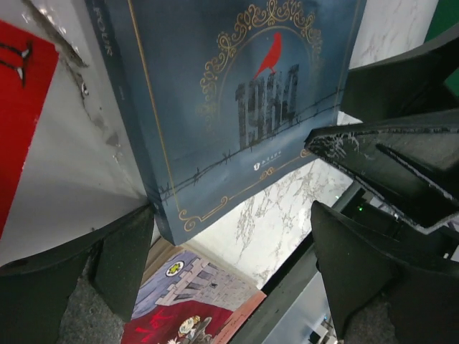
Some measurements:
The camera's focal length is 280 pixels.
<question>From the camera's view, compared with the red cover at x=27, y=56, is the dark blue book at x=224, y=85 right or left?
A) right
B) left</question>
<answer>A</answer>
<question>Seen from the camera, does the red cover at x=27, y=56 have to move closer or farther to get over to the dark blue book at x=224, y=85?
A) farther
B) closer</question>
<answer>A</answer>
